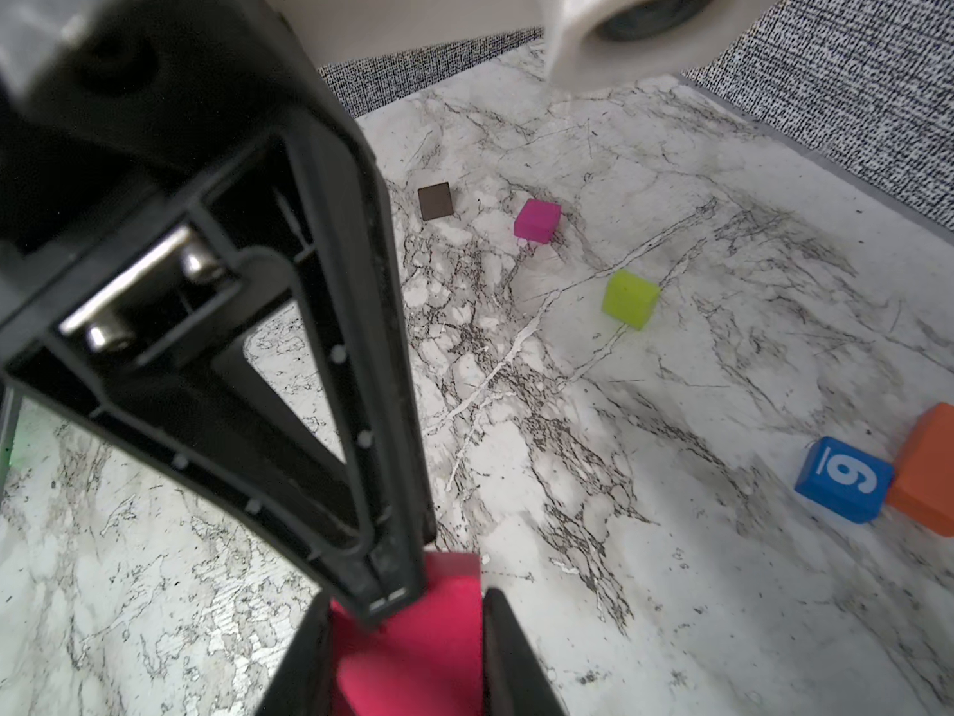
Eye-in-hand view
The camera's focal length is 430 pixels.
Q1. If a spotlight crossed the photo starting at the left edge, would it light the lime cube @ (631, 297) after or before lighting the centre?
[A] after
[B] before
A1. A

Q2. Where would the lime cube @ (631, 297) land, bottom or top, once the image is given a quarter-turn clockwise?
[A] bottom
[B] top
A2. A

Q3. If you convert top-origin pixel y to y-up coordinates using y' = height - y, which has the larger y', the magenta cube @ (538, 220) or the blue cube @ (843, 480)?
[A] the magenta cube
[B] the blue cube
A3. A

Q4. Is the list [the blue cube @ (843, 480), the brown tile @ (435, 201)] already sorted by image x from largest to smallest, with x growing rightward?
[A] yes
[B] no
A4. A

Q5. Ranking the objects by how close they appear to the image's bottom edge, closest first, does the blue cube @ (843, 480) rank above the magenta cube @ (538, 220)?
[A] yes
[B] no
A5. A

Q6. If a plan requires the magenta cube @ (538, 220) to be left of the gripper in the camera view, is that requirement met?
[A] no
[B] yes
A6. A

